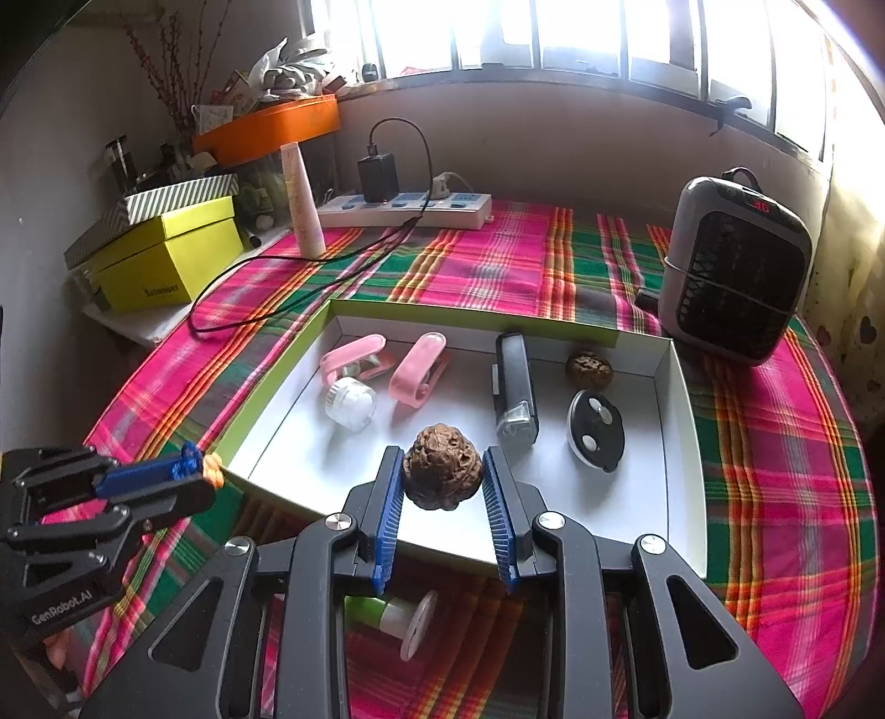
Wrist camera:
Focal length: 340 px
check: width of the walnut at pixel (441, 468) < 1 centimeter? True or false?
false
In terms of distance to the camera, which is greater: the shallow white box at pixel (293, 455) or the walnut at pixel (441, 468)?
That would be the shallow white box.
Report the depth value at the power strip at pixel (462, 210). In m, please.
Close to 0.378 meters.
